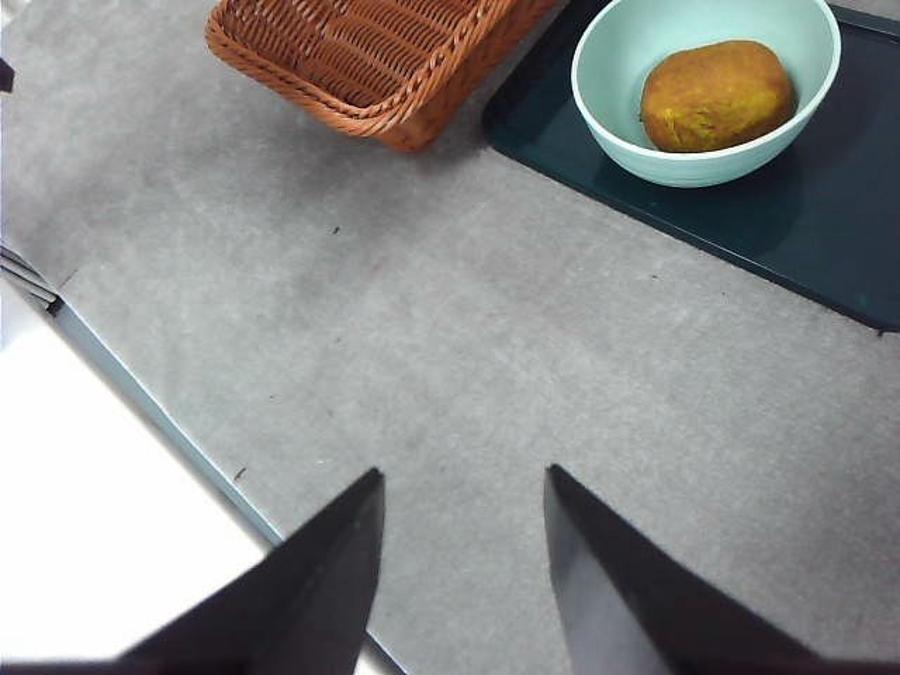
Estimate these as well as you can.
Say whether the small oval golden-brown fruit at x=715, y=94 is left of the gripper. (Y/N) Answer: N
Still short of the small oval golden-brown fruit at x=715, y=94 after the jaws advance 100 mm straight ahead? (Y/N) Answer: Y
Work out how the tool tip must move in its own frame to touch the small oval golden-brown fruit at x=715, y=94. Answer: right 119 mm, up 69 mm, forward 217 mm
